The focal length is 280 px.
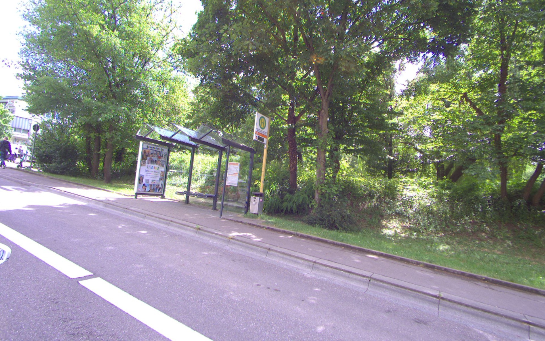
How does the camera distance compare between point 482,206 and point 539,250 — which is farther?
point 482,206

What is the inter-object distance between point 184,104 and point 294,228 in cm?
1734

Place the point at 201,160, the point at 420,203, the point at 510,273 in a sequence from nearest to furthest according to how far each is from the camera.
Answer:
the point at 510,273
the point at 420,203
the point at 201,160

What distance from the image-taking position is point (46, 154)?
18.8 metres

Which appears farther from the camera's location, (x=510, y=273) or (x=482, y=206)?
(x=482, y=206)

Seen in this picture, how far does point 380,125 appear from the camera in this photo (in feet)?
36.1

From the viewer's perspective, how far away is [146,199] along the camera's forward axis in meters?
11.4

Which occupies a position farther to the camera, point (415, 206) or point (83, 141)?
point (83, 141)

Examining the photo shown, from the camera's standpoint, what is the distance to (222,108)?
514 inches

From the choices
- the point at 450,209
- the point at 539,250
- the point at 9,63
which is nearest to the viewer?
the point at 539,250

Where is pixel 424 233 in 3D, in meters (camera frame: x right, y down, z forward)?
(5.41, 1.92, 10.07)

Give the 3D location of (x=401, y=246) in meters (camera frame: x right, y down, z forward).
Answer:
(3.56, 1.83, 7.79)

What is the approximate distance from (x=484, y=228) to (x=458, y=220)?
90 centimetres

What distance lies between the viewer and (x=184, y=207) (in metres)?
10.4

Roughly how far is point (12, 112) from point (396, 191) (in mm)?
62537

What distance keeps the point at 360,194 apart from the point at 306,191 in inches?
104

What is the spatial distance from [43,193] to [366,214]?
1231 cm

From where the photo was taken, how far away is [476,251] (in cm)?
834

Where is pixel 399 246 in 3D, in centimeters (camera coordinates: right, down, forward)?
(350, 184, 781)

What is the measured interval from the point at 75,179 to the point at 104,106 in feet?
18.4

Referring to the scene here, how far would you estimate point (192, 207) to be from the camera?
1067 centimetres

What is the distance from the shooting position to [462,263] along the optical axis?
20.6 ft

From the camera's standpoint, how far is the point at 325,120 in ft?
31.4
